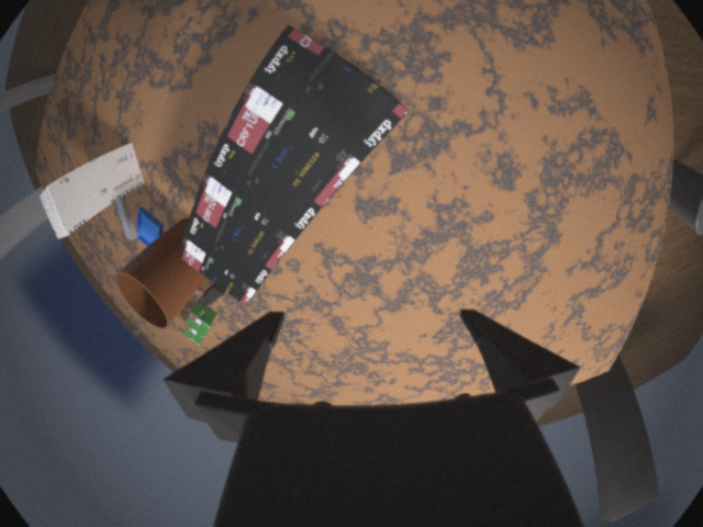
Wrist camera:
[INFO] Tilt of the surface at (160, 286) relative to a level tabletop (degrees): 90
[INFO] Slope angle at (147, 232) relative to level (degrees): 1
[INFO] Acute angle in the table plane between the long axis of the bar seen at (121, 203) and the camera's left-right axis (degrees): 81
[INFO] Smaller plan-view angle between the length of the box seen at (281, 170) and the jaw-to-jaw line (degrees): 51
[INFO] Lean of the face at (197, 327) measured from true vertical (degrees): 90
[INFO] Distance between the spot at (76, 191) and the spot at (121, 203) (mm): 132
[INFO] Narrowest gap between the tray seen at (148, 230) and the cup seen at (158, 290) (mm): 24
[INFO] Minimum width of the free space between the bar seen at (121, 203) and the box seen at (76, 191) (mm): 8
